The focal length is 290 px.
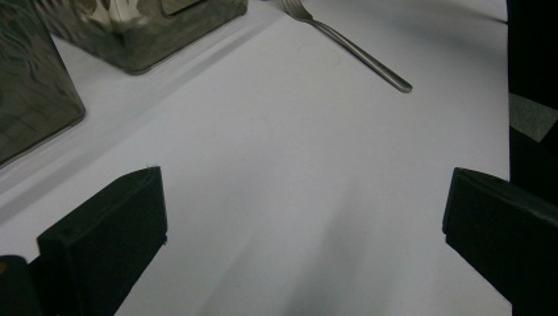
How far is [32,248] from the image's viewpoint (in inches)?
5.05

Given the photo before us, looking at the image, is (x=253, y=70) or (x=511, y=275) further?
(x=253, y=70)

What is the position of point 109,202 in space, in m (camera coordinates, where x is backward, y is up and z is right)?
(-0.067, -0.010, -0.040)

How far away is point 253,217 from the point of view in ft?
0.50

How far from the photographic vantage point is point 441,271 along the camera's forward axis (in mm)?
148

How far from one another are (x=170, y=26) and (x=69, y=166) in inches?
4.76

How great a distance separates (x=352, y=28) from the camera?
30.4 cm

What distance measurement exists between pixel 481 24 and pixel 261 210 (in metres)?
0.39

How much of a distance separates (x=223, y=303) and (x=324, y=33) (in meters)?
0.26

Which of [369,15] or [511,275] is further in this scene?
[369,15]

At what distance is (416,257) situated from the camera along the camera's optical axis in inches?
5.97

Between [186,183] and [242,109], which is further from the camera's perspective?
[242,109]

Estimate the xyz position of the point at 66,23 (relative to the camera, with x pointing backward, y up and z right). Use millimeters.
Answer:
(-206, 98, -155)

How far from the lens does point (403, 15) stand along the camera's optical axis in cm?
34.4

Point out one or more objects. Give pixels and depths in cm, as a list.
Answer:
- fork (349, 42): 27.6 cm

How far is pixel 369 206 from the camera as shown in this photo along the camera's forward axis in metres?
0.17

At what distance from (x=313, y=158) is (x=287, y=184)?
2.8cm

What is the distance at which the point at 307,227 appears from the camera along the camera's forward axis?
0.15m
